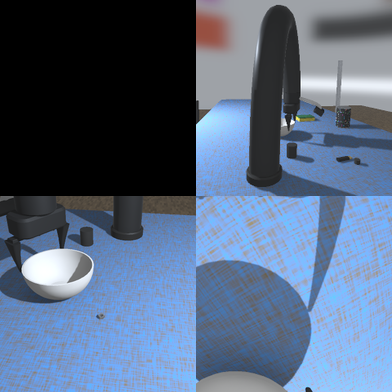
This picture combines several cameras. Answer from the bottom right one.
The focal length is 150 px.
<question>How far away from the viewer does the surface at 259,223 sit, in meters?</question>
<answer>0.098 m.</answer>
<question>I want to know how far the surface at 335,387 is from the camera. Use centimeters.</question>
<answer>18.4 cm.</answer>
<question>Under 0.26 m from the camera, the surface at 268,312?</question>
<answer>Yep.</answer>
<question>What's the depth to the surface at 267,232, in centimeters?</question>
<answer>10.1 cm.</answer>
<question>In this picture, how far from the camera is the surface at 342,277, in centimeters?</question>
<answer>12.4 cm.</answer>
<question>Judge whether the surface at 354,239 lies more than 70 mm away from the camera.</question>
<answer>Yep.</answer>
